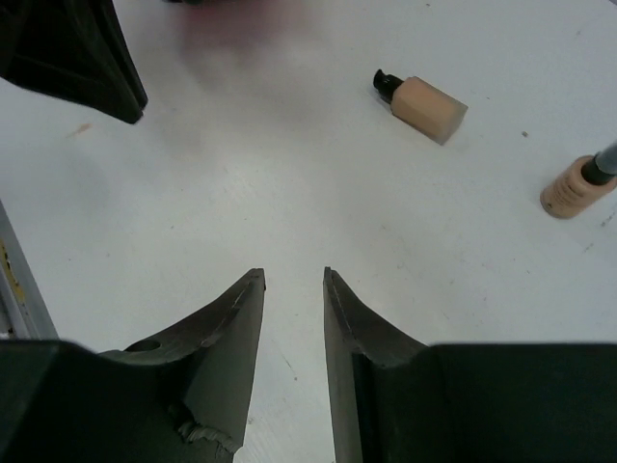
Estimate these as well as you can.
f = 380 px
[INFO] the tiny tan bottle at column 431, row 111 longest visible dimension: 10.0 cm.
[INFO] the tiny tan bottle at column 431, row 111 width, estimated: 4.1 cm.
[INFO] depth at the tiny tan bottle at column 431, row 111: 36.7 cm.
